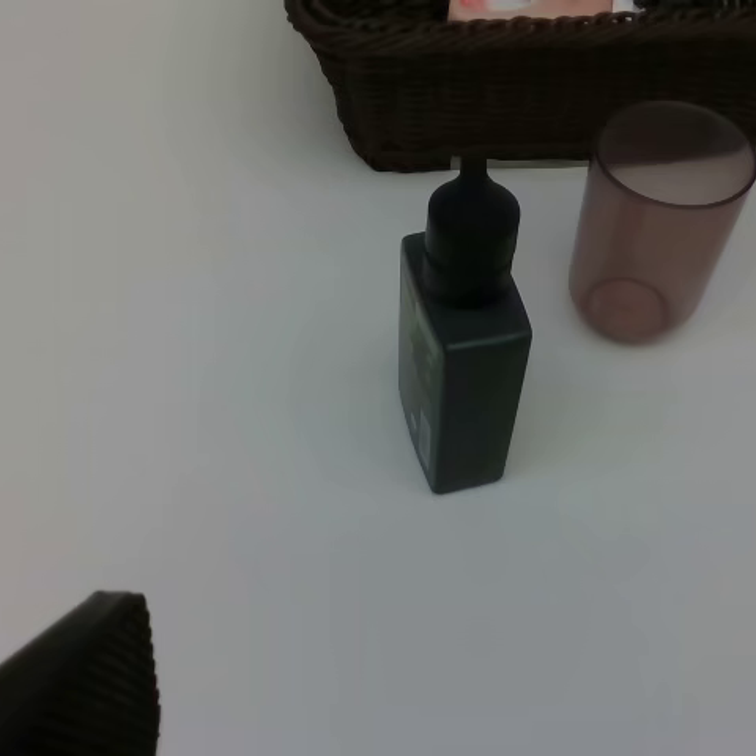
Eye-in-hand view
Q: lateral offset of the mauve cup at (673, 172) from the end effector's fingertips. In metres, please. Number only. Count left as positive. -0.100
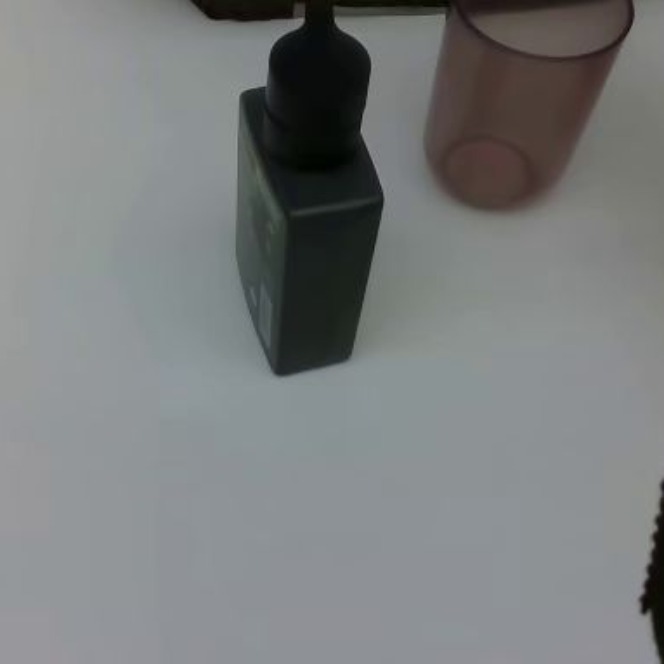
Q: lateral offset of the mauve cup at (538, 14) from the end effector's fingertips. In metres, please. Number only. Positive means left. -0.100
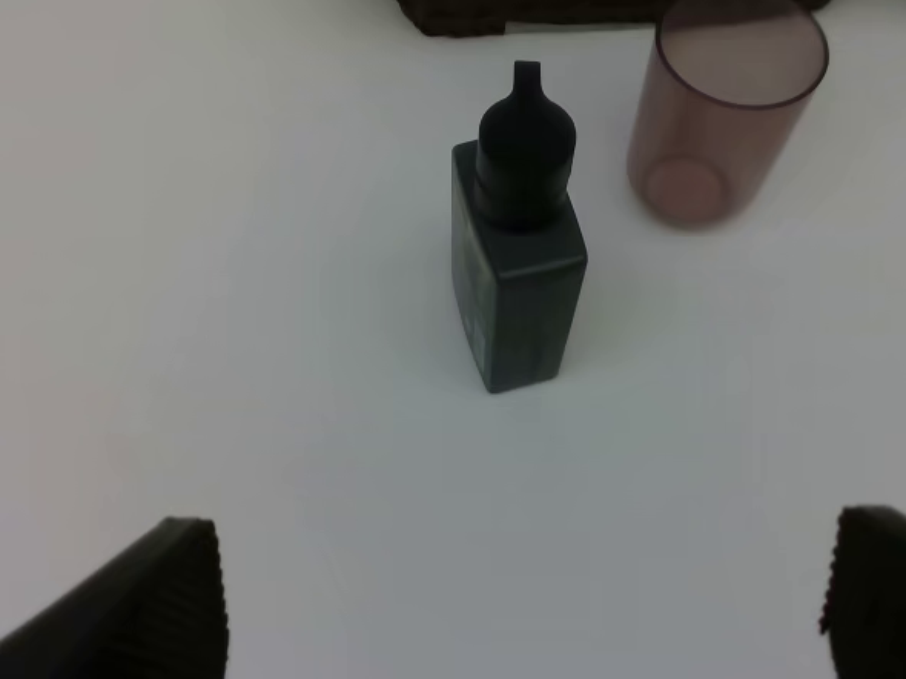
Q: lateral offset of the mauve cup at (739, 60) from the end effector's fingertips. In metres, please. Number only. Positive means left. -0.097
